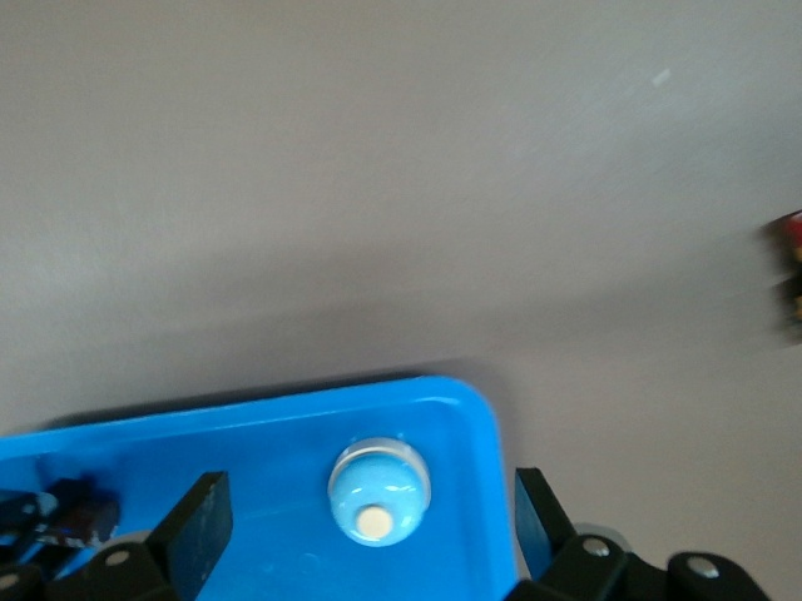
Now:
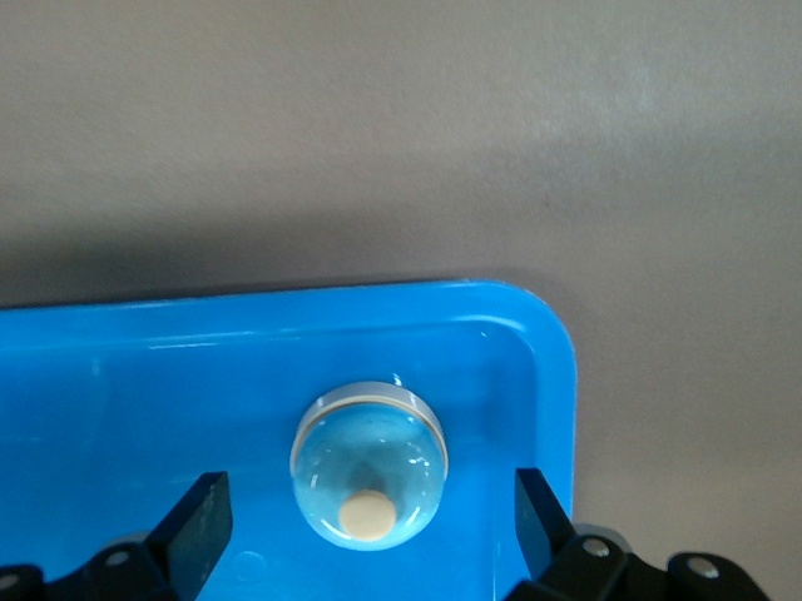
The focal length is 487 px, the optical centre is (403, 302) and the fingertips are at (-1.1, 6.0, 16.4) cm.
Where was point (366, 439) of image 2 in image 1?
[372, 474]
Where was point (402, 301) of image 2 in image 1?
[384, 392]
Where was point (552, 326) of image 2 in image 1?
[478, 402]
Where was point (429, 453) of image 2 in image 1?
[414, 482]
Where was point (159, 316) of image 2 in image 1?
[229, 412]
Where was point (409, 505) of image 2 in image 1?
[400, 514]
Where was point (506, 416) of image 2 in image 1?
[465, 457]
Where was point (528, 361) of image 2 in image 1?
[465, 424]
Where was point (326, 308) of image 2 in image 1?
[339, 399]
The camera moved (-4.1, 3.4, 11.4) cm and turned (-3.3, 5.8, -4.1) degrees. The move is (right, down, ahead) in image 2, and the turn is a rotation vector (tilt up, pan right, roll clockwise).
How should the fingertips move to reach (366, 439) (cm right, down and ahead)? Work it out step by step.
Same point in image 1: (372, 474)
Lens distortion: small
With the camera's turn undone = (372, 474) rotated by (3.3, -5.8, 4.1) degrees = (312, 441)
Shift in x = 312 - 366 = -54 px
Pixels from centre = 312 - 403 = -91 px
Depth = (focal length * move right - pixels from centre * move ahead) / shift = (487 * (-4.1) - (-91) * 11.4) / (-54) = (-1996.7 - (-1037.4)) / (-54) = -959.3 / (-54) = 17.8 cm
Right of the camera = (x - centre x) * depth / focal length = (366 - 403) * 17.8 / 487 = -1.4 cm
Down from the camera = (y - centre y) * depth / focal length = (439 - 302) * 17.8 / 487 = 5.0 cm
From the fingertips = (right, down, depth) - fingertips = (-1.4, 5.0, 17.8) - (-1.1, 6.0, 16.4) = (-0.3, -1.0, 1.4) cm
Is that point where the fingertips would close? no
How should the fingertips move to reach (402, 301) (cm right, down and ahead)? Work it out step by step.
Same point in image 1: (384, 392)
Lens distortion: small
With the camera's turn undone = (384, 392) rotated by (3.3, -5.8, 4.1) degrees = (329, 361)
Shift in x = 329 - 402 = -73 px
Pixels from centre = 329 - 403 = -74 px
Depth = (focal length * move right - pixels from centre * move ahead) / shift = (487 * (-4.1) - (-74) * 11.4) / (-73) = (-1996.7 - (-843.6)) / (-73) = -1153.1 / (-73) = 15.8 cm
Right of the camera = (x - centre x) * depth / focal length = (402 - 403) * 15.8 / 487 = 0.0 cm
Down from the camera = (y - centre y) * depth / focal length = (301 - 302) * 15.8 / 487 = 0.0 cm
From the fingertips = (right, down, depth) - fingertips = (0.0, 0.0, 15.8) - (-1.1, 6.0, 16.4) = (1.1, -6.0, -0.6) cm
Is that point where the fingertips would close? no
